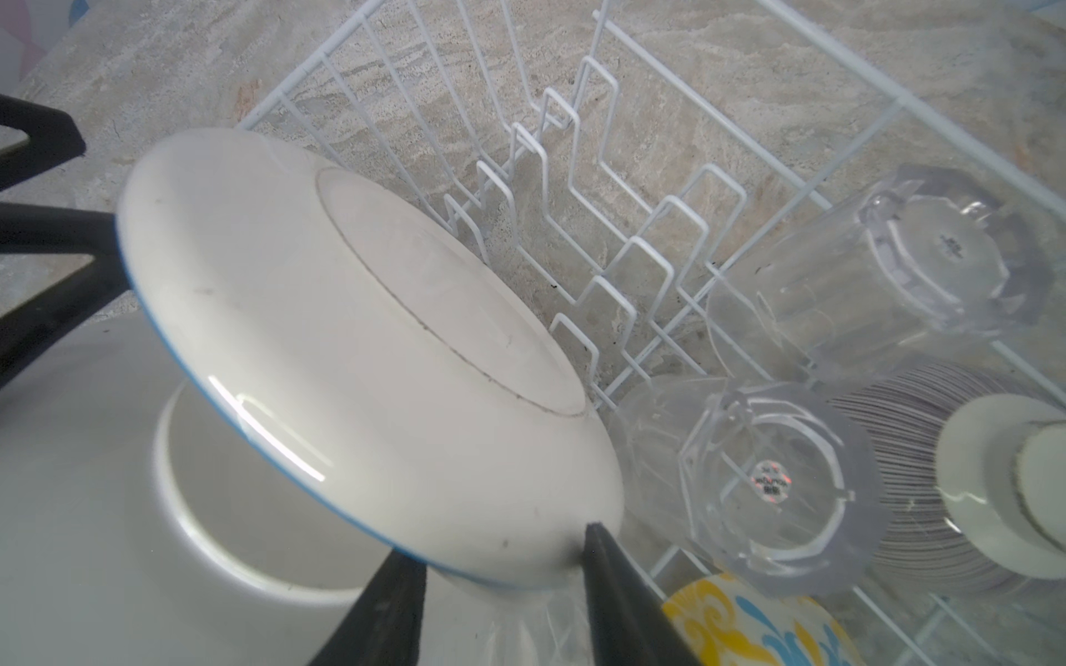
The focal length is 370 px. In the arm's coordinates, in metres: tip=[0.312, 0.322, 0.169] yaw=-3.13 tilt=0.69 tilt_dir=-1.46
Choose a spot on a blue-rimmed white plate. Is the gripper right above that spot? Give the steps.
Blue-rimmed white plate: at (356, 345)
Going straight down, the gripper lands at: (499, 546)
Offset right in the picture ≈ -0.028 m
Offset up in the picture ≈ 0.043 m
Picture right, in the arm's axes = (cos(yaw), sin(yaw)) = (cos(-3.13), sin(-3.13)) = (-1.000, -0.012)
Picture up, in the arm's axes = (-sin(yaw), cos(yaw)) = (0.012, -1.000)
Move = offset right × picture right + offset up × picture up = -0.028 × (-1.000, -0.012) + 0.043 × (0.012, -1.000) = (0.029, -0.043) m
Goal = tip + move = (0.312, 0.322) + (0.029, -0.043) = (0.341, 0.279) m
Length of the move = √(0.029² + (-0.043)²) = 0.052 m
Lined up (within 0.02 m)? 0.052 ≥ 0.02, so no
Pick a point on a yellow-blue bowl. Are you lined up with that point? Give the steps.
Yellow-blue bowl: at (762, 625)
Going straight down, the gripper lands at: (499, 546)
Offset right in the picture ≈ 0.116 m
Offset up in the picture ≈ -0.061 m
Picture right, in the arm's axes = (cos(yaw), sin(yaw)) = (cos(-3.13), sin(-3.13)) = (-1.000, -0.012)
Picture up, in the arm's axes = (-sin(yaw), cos(yaw)) = (0.012, -1.000)
Move = offset right × picture right + offset up × picture up = 0.116 × (-1.000, -0.012) + (-0.061) × (0.012, -1.000) = (-0.117, 0.060) m
Goal = tip + move = (0.312, 0.322) + (-0.117, 0.060) = (0.195, 0.382) m
Length of the move = √((-0.117)² + 0.060²) = 0.131 m
Lined up (within 0.02 m)? 0.131 ≥ 0.02, so no
